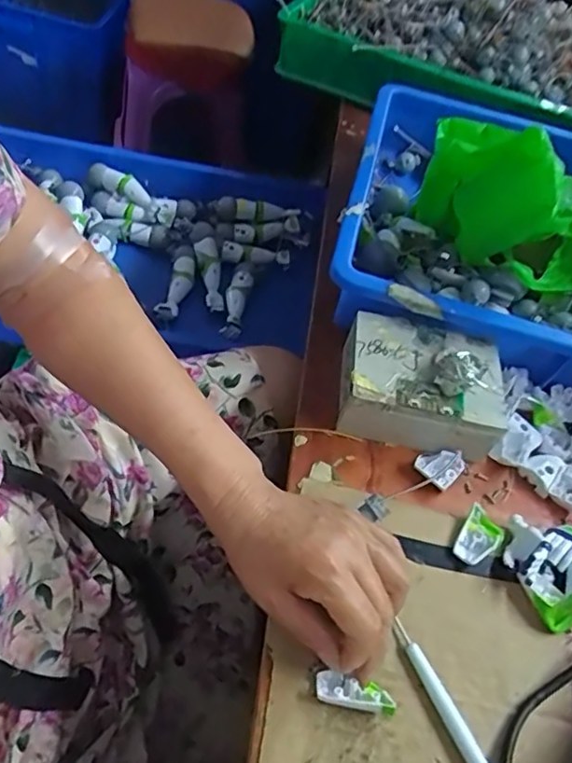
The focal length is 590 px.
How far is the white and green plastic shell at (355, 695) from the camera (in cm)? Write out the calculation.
Endpoints: (315, 683), (396, 705)
Actual size ≈ 5.0 cm
Size in the image = √((396 − 315)² + (705 − 683)²) = 84 px
Depth = focal length × actual size ÷ size in the image = 590 × 5.0 ÷ 84 = 35.1 cm
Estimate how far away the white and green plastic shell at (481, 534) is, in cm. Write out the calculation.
Endpoints: (485, 511), (460, 560)
Actual size ≈ 4.0 cm
Size in the image = √((485 − 460)² + (560 − 511)²) = 55 px
Depth = focal length × actual size ÷ size in the image = 590 × 4.0 ÷ 55 = 42.9 cm
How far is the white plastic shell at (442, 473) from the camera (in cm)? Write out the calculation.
Endpoints: (413, 466), (465, 466)
Actual size ≈ 4.1 cm
Size in the image = 465 − 413 = 52 px
Depth = focal length × actual size ÷ size in the image = 590 × 4.1 ÷ 52 = 46.5 cm
